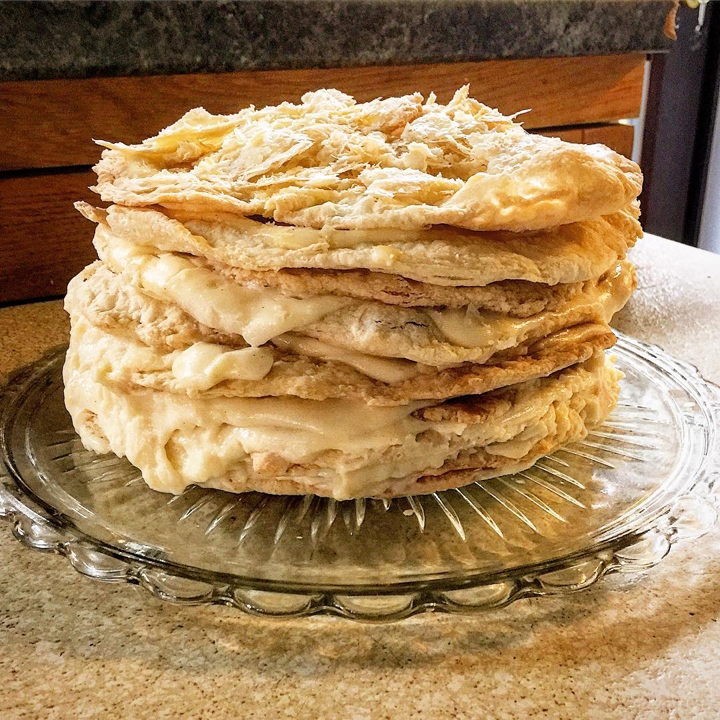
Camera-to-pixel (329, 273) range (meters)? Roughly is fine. It's roughly 0.46 m from the lens.
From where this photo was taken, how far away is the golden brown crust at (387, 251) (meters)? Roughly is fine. It's roughly 0.44 m from the lens.
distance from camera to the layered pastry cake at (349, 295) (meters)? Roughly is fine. It's roughly 0.46 m from the lens.
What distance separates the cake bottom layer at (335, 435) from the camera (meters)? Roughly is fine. The camera is 0.47 m from the cake bottom layer at (335, 435).
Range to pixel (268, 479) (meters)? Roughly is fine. I'd say 0.48 m.
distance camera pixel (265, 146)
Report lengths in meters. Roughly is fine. Its depth is about 0.50 m.
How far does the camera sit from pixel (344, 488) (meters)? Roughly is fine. Roughly 0.48 m.
